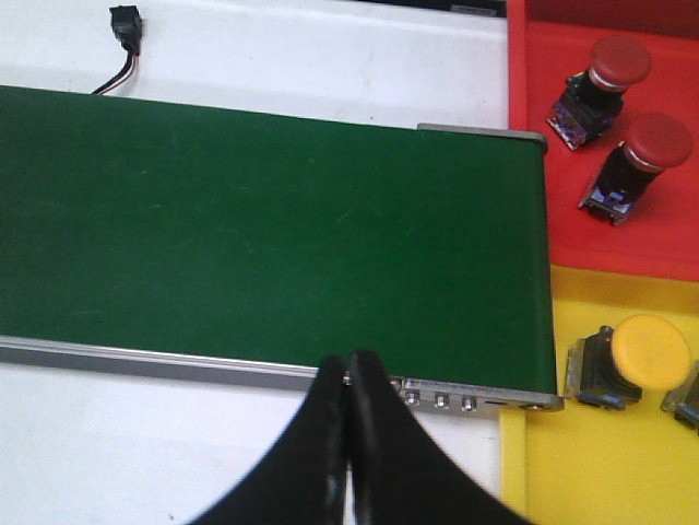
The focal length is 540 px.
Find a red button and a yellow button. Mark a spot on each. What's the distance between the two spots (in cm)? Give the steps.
Red button: pixel (619, 57), depth ~ 33.9 cm
Yellow button: pixel (651, 352), depth ~ 26.4 cm
Gap across the image ~ 17.1 cm
Depth gap = 33.9 - 26.4 = 7.5 cm
Total distance = sqrt(gap across the image**2 + depth gap**2) = sqrt(17.1**2 + 7.5**2) = 18.7 cm
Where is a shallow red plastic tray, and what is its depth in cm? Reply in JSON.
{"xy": [656, 243], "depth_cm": 37.1}
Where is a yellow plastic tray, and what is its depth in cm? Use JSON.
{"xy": [588, 465], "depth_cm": 31.3}
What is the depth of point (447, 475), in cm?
7.1
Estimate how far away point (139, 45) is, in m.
0.431
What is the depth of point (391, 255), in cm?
29.2
